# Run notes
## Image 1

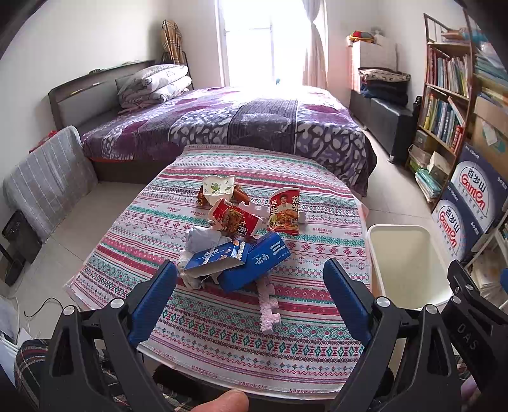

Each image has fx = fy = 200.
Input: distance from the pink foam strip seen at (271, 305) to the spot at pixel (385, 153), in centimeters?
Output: 158.6
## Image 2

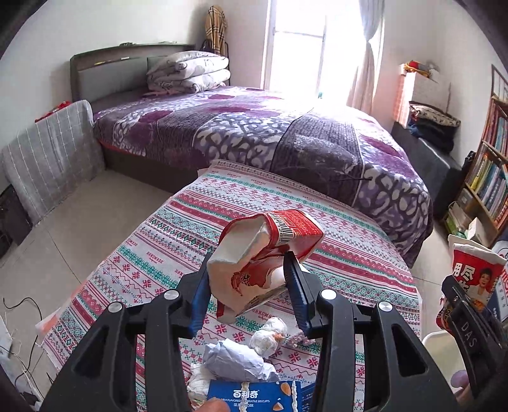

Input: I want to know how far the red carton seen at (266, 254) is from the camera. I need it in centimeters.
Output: 10.4
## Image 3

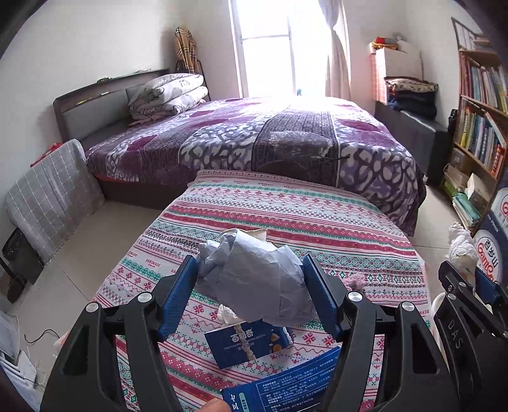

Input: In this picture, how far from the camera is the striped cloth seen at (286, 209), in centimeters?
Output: 42.7
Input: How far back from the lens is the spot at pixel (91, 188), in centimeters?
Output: 96.7
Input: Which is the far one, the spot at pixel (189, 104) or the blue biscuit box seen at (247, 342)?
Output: spot at pixel (189, 104)
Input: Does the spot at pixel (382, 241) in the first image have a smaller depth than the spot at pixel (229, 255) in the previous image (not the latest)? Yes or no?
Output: No.
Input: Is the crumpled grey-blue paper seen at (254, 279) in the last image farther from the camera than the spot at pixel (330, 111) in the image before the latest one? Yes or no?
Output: No.
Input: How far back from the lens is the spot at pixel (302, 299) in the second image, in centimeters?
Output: 7.5
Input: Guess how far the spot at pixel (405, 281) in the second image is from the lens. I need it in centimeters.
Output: 30.3
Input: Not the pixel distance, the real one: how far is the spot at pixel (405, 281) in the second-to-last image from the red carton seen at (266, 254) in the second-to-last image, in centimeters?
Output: 40.3
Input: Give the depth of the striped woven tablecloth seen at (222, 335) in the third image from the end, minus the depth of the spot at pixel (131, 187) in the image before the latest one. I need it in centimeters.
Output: -66.0
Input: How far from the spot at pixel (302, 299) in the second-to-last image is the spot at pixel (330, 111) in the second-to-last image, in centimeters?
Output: 130.7
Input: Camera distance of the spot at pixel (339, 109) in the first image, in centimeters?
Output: 86.8
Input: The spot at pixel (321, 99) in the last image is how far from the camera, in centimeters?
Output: 138.7
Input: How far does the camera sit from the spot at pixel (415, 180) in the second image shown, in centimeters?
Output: 46.9
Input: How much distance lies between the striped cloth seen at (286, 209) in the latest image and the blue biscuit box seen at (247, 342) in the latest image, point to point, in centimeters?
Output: 29.1
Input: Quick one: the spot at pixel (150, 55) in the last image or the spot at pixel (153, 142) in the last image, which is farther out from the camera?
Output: spot at pixel (150, 55) in the last image
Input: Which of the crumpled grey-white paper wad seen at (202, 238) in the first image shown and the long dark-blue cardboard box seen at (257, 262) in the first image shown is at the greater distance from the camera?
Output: crumpled grey-white paper wad
